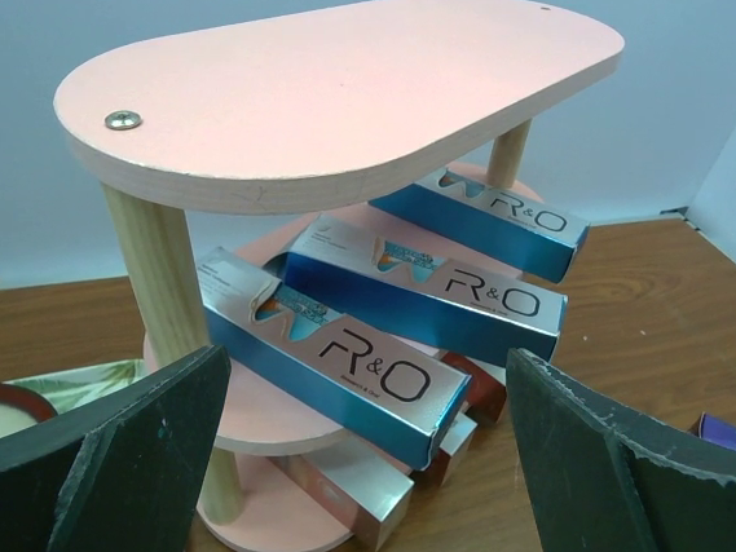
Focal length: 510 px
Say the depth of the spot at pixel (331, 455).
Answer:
394 millimeters
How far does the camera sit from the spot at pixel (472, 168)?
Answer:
538 millimeters
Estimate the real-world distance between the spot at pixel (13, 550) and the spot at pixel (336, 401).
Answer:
215 millimeters
